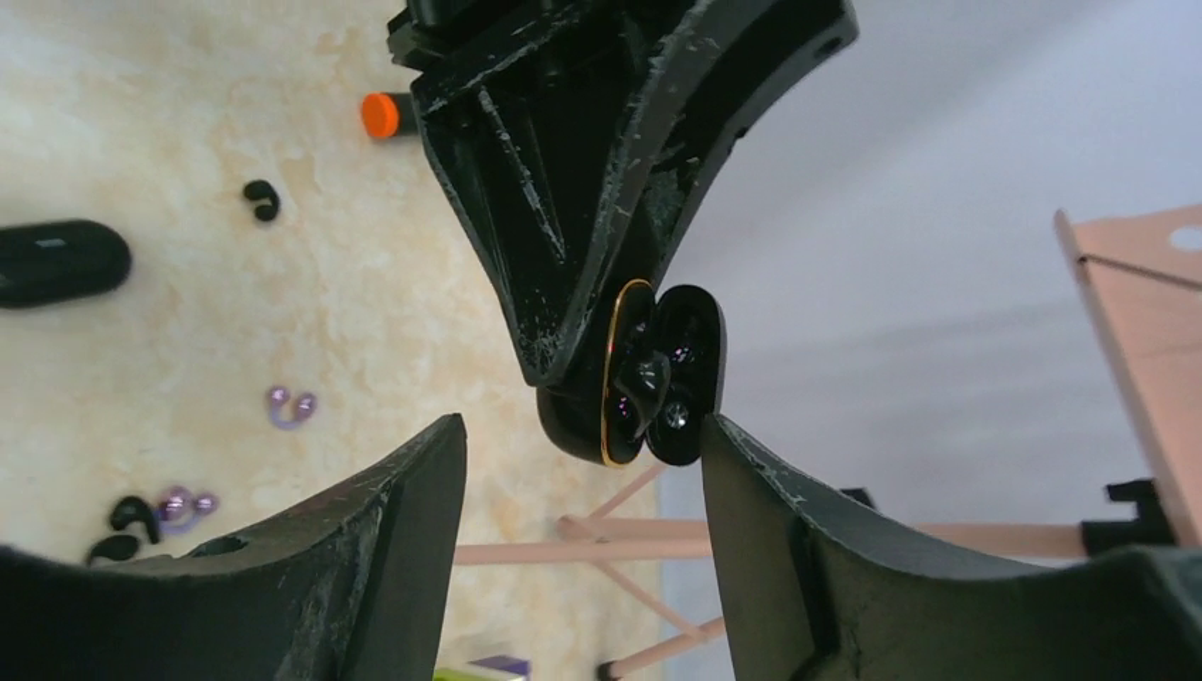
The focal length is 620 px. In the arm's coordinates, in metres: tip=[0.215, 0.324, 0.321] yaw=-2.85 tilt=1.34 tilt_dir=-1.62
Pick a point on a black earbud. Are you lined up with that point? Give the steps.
Black earbud: at (131, 511)
Going straight down, the gripper lands at: (117, 481)
Offset right in the image: about 0.006 m
Offset up in the image: about -0.014 m
Image right, in the arm's axes = (cos(yaw), sin(yaw)) = (cos(-2.85), sin(-2.85)) = (-0.958, -0.287)
Image up, in the arm's axes = (-sin(yaw), cos(yaw)) = (0.287, -0.958)
Move = offset right * image right + offset up * image up = 0.006 * (-0.958, -0.287) + (-0.014) * (0.287, -0.958) = (-0.010, 0.012) m
Target = tip + move = (0.215, 0.324) + (-0.010, 0.012) = (0.205, 0.336) m
Distance to move = sqrt((-0.010)^2 + 0.012^2) = 0.016 m
Lined up (within 0.02 m)? 0.016 < 0.02, so yes
